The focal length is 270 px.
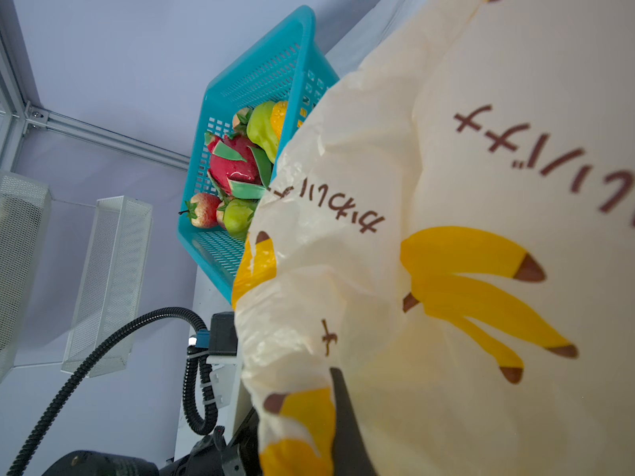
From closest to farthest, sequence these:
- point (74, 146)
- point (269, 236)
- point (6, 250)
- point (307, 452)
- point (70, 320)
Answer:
point (307, 452)
point (269, 236)
point (6, 250)
point (70, 320)
point (74, 146)

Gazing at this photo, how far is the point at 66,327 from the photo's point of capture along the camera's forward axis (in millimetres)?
580

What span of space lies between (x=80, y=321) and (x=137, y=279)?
0.159 metres

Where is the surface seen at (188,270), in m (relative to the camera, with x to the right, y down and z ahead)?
(-0.359, 0.084, 0.752)

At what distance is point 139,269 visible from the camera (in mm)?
573

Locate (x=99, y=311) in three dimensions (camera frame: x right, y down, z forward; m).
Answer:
(-0.485, 0.153, 0.605)

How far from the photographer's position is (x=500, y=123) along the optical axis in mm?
78

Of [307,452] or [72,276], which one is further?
[72,276]

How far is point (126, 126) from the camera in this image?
635 mm

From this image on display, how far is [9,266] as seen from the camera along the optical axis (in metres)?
0.452

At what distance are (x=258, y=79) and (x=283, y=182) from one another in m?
0.286

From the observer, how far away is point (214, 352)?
0.214 metres

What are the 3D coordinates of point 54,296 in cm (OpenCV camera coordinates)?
(-55.3, 11.4, 57.3)

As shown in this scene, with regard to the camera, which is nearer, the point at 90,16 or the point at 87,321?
the point at 90,16

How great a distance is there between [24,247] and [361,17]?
65.0cm

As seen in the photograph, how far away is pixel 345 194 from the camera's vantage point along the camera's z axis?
0.119 m

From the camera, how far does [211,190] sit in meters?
0.509

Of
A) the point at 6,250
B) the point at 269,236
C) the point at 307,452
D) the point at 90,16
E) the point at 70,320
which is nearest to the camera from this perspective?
the point at 307,452

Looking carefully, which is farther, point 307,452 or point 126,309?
point 126,309

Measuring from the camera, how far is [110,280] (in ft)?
1.704

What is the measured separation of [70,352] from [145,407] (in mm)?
212

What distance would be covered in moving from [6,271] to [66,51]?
0.354m

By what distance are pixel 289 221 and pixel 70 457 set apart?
7.60 inches
